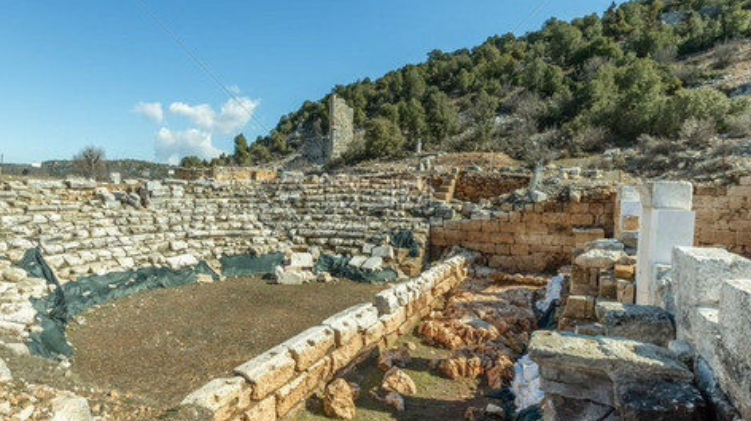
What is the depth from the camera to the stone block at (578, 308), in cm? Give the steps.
Opposite edges: (563, 307), (594, 307)
Physical span across the view ≈ 33.6 cm
Span in the image = 594 − 563 = 31 px
Focal length ≈ 430 px
Depth = focal length × physical span / span in the image = 430 × 33.6 / 31 = 466.1 cm
